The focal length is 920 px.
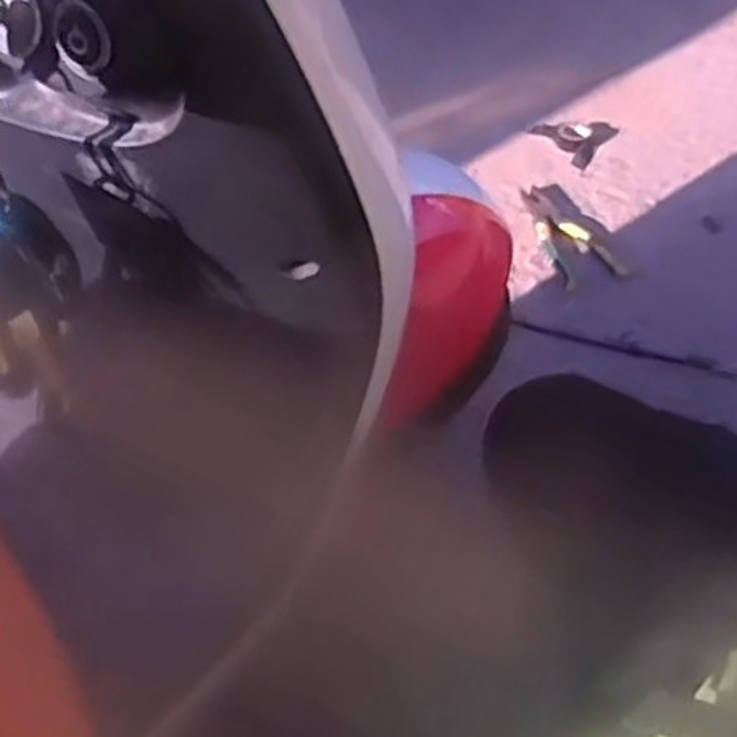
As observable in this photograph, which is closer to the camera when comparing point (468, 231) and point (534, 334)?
point (468, 231)

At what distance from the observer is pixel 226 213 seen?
42.4 cm

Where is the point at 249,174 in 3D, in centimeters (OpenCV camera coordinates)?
(-5.4, -8.7, 40.3)

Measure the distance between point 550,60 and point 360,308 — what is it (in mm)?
1407

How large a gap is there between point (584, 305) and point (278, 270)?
83.2cm

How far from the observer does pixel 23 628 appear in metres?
0.27

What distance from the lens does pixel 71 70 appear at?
35.3cm

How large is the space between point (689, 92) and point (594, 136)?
22.4 centimetres

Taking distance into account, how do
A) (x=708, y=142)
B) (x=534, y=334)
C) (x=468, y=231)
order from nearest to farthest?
1. (x=468, y=231)
2. (x=534, y=334)
3. (x=708, y=142)

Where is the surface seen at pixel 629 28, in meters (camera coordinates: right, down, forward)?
(0.480, -0.637, 1.745)

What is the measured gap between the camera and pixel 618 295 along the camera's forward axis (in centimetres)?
123.2

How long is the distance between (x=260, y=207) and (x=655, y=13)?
5.123 feet

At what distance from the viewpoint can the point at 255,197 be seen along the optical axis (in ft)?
1.37

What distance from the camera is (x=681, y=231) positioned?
1.29 m

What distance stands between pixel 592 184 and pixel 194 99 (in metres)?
1.09

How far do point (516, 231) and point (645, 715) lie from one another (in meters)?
0.89

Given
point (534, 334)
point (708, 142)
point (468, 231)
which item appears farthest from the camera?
point (708, 142)

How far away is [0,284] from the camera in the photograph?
1.272ft

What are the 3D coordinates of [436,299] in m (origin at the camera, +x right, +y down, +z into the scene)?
(0.055, -0.061, 0.794)

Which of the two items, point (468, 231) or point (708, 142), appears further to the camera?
point (708, 142)

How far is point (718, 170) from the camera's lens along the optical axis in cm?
137.4

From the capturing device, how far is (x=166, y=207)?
424mm
